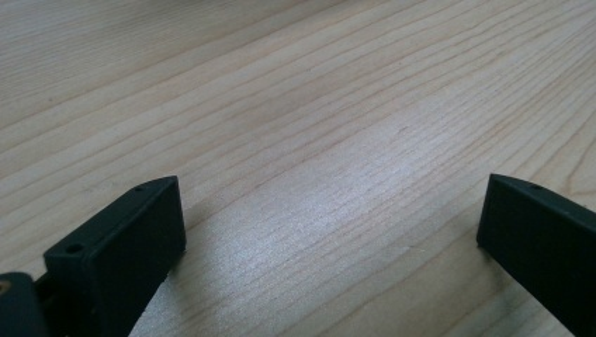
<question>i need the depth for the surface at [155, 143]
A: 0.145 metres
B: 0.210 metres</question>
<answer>A</answer>
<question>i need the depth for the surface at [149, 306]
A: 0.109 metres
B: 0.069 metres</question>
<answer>A</answer>
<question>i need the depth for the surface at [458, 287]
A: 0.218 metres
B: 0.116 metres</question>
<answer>B</answer>
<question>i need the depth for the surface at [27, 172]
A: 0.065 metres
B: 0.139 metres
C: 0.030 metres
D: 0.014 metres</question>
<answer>B</answer>
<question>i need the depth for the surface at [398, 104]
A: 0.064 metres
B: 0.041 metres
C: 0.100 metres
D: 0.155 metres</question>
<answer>D</answer>
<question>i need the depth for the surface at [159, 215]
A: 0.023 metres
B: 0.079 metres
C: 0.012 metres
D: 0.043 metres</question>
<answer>B</answer>
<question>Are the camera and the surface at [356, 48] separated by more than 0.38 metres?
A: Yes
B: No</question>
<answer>B</answer>
